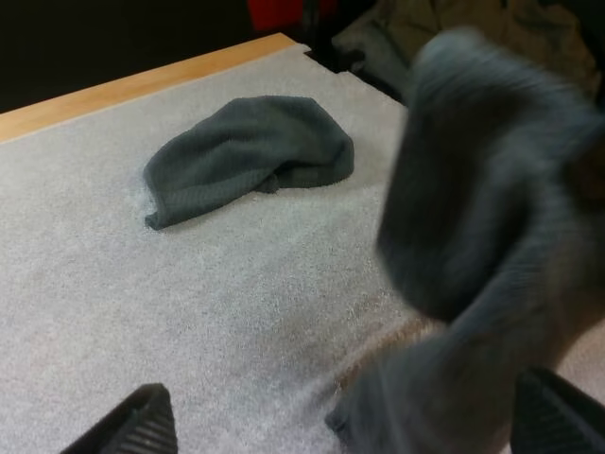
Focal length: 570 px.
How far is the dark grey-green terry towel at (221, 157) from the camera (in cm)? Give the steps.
True span ≈ 20.4 cm
Edge pixels: (145, 178), (339, 126)
Apparent span = √((339 − 145)² + (178 − 126)²) = 201 px
Distance from the camera = focal length × true span / apparent span = 570 × 20.4 / 201 = 57.9 cm
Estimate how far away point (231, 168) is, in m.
0.55
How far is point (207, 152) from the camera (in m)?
0.56
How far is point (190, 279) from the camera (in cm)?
46.3
